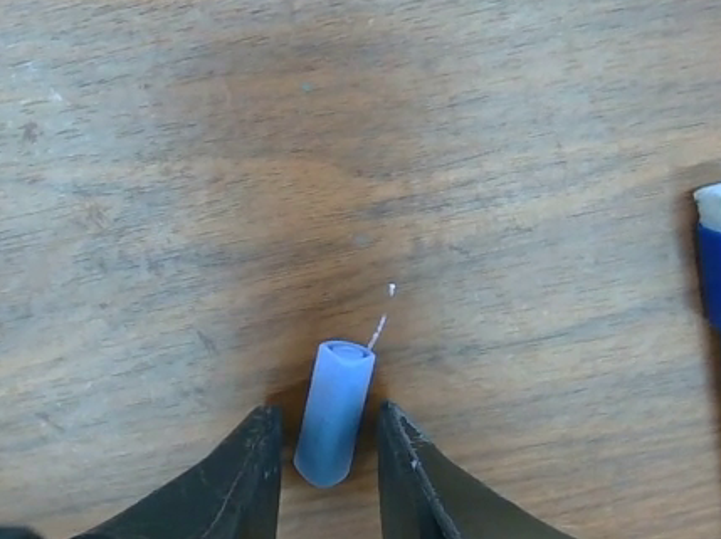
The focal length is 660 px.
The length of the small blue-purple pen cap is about 1.3 inches.
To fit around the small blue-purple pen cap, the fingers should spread 0.5 inches.
